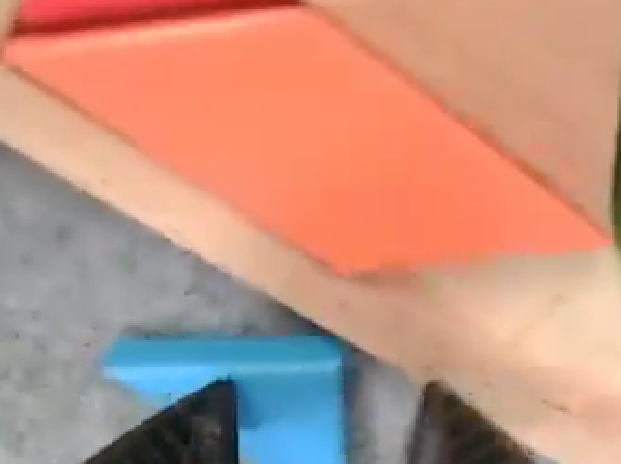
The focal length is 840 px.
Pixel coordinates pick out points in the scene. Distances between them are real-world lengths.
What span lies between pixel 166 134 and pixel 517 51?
0.040 m

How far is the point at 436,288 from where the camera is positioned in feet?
0.390

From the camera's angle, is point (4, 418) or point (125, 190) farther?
point (4, 418)

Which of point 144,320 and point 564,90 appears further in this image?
point 144,320

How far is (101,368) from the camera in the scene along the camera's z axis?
132mm

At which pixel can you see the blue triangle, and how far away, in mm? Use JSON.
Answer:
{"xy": [289, 386], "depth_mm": 123}

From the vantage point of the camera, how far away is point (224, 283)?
12.2 centimetres

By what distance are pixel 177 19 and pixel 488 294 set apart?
2.31 inches

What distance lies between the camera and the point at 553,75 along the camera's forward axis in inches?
3.67

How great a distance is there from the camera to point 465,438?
0.365 feet

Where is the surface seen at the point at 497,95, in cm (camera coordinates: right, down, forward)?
(2.0, -1.5, 9.4)

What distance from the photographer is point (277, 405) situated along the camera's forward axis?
0.411 feet

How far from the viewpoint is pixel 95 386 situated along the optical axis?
134mm

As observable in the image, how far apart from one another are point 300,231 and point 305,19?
2.8 cm

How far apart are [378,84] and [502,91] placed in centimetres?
1.4

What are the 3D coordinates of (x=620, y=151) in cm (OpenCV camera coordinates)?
(3.7, -1.0, 10.3)

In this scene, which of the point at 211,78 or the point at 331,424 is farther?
the point at 331,424

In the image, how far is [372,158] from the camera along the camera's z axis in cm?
9.9
